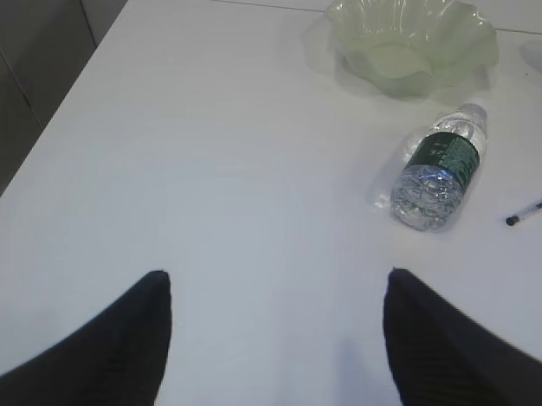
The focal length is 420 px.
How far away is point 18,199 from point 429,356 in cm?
42.2

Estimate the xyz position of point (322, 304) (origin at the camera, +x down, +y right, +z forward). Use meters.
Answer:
(0.085, 0.043, 0.362)

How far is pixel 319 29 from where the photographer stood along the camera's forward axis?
2.008ft

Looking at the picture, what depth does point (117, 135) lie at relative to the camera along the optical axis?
46.8cm

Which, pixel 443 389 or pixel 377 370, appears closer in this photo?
pixel 443 389

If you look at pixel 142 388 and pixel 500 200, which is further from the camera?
pixel 500 200

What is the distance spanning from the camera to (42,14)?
3.527ft

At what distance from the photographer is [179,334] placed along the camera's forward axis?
1.121 feet

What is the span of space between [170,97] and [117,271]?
23.2 cm

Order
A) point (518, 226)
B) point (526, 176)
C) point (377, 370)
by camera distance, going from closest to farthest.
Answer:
point (377, 370) → point (518, 226) → point (526, 176)

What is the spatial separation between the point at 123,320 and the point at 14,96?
113.7 centimetres

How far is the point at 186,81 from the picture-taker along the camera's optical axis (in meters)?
0.528

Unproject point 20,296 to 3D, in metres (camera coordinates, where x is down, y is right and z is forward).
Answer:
(0.076, -0.205, 0.354)

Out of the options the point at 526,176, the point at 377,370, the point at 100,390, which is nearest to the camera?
the point at 100,390

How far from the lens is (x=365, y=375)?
1.081 ft

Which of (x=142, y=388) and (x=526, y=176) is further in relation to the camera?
(x=526, y=176)

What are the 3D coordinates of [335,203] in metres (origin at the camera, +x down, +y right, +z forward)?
(0.000, 0.065, 0.427)

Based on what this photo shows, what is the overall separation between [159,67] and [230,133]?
15.1 cm

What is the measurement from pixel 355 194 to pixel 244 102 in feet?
0.591

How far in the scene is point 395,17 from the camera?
592 mm

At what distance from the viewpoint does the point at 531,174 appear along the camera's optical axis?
1.519 feet

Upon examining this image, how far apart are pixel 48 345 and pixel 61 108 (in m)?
0.276

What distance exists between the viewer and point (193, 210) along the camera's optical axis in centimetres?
41.3
